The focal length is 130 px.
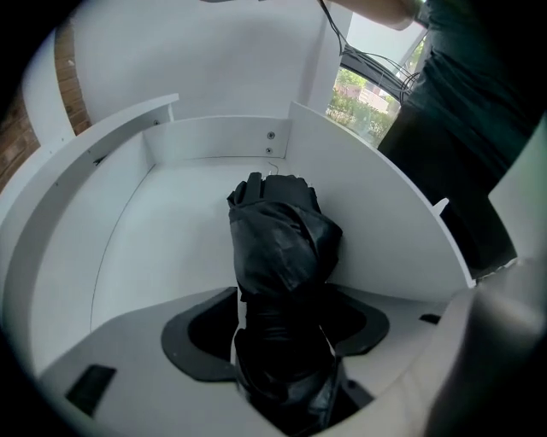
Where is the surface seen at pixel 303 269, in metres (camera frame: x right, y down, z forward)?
(0.018, 0.031, 0.078)

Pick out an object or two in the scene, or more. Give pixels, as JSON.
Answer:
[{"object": "folded black fabric umbrella", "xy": [283, 242]}, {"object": "open white drawer", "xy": [120, 221]}]

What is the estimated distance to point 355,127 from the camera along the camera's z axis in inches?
29.38

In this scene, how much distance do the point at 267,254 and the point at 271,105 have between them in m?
0.578

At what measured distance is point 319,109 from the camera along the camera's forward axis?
15.66 inches

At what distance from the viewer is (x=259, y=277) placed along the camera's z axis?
7.9 cm

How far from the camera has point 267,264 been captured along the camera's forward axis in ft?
0.254

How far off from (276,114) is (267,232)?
55.2 cm

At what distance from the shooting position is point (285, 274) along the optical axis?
7.5 centimetres

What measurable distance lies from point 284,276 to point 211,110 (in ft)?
2.033

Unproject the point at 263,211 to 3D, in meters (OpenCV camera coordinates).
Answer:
(-0.008, -0.007, 0.090)

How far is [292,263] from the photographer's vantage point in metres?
0.078

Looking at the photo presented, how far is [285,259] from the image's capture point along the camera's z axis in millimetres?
77

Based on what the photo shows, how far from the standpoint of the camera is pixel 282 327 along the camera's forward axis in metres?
0.073
